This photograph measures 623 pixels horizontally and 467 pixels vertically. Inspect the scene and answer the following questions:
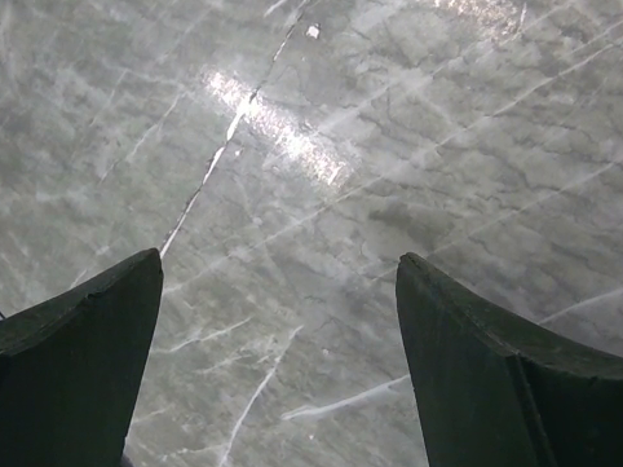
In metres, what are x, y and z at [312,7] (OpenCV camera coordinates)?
(0.000, -0.090, 0.196)

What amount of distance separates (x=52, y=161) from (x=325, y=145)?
0.535 ft

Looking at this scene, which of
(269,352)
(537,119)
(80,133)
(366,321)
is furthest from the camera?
(80,133)

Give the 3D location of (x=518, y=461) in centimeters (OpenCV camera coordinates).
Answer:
(2.8, 3.0, 7.0)

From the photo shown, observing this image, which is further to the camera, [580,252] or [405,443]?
[405,443]

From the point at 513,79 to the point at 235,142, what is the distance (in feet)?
0.38

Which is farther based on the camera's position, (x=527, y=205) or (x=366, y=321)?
(x=366, y=321)

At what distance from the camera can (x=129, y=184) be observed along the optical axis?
25.3 cm

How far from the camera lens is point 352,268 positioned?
8.42 inches

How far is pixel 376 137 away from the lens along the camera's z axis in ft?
0.65

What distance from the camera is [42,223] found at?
287 mm

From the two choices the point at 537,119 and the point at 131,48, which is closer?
the point at 537,119

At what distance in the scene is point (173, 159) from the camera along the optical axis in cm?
23.9

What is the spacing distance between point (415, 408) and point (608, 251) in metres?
0.10

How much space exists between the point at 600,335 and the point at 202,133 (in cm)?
17.8

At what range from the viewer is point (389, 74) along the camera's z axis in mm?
190

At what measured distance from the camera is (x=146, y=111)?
9.44 inches

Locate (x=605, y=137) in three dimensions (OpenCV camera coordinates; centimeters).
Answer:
(9.6, -3.1, 16.7)

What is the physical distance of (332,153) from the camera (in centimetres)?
20.6

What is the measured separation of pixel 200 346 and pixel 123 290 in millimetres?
145

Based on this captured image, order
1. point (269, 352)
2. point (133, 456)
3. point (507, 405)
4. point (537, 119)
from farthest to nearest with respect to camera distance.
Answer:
point (133, 456), point (269, 352), point (537, 119), point (507, 405)

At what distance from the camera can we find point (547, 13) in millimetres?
166
